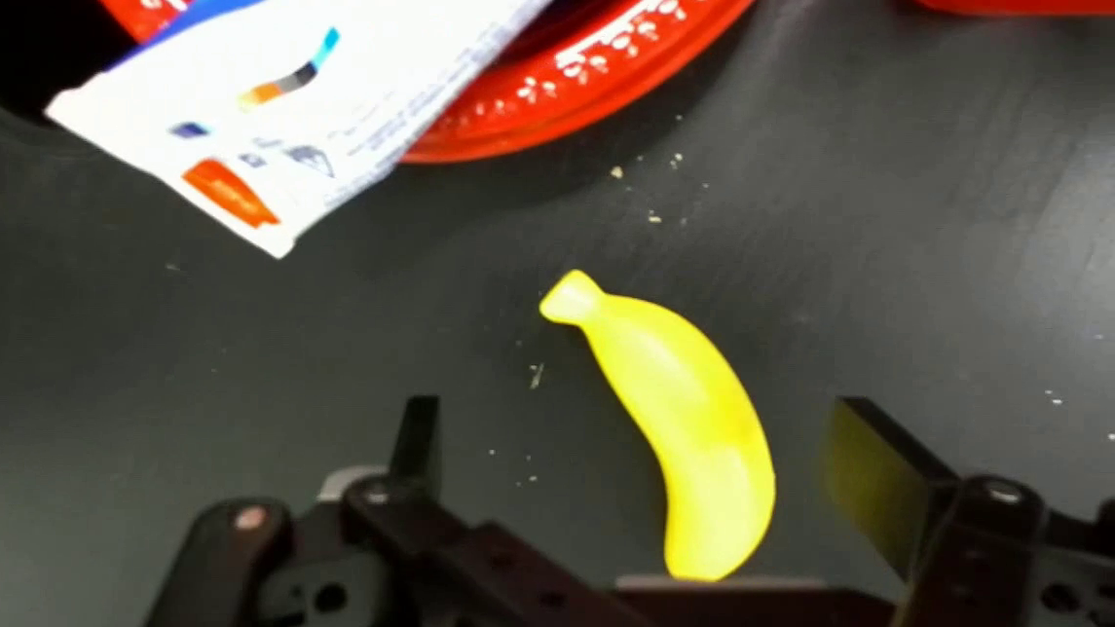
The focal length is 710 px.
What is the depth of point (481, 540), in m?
0.095
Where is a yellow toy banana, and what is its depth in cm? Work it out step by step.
Pixel: (696, 419)
Edge pixels: (615, 294), (746, 561)
Size in pixels = sqrt((746 - 615)**2 + (561 - 294)**2) = 297 px
True size ~ 8.5 cm
Distance from the camera = focal length * true size / size in pixels = 710 * 8.5 / 297 = 20.3 cm
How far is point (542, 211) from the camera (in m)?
0.203
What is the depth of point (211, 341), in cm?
22.9
